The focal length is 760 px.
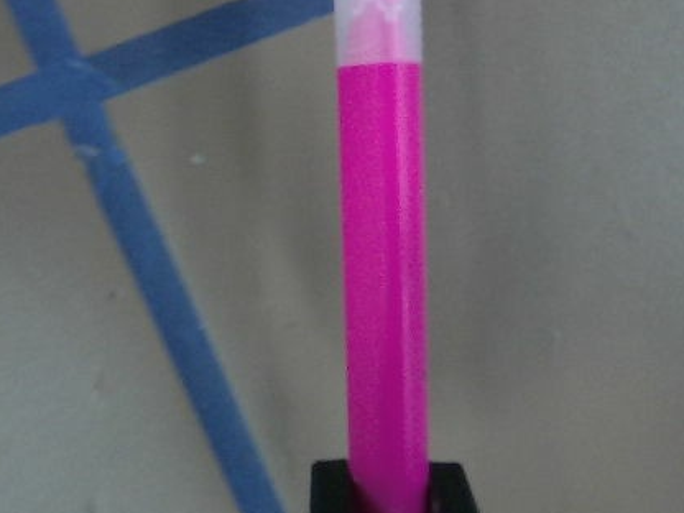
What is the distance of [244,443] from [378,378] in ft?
0.234

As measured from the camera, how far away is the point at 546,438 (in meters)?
0.205

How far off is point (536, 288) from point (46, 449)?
130 mm

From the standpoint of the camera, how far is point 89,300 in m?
0.186

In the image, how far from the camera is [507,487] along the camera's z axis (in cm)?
20.7

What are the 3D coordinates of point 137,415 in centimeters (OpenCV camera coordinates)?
(-5.1, 4.0, 19.3)

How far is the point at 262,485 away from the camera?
0.200 meters

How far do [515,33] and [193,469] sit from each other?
135mm

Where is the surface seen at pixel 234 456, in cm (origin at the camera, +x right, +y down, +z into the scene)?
(-2.8, 5.1, 19.7)

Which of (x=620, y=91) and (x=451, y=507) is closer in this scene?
(x=451, y=507)

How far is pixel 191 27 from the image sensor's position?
176 millimetres

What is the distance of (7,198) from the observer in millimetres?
179

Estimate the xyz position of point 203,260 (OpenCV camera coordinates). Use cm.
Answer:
(-3.4, 0.1, 18.7)

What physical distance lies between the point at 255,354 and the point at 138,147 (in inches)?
2.30

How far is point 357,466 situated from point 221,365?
0.196 ft

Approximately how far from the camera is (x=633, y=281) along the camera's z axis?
199 mm

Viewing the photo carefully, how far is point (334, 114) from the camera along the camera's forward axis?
183 millimetres

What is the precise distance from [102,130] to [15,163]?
22mm

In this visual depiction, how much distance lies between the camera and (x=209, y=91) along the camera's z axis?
179 mm
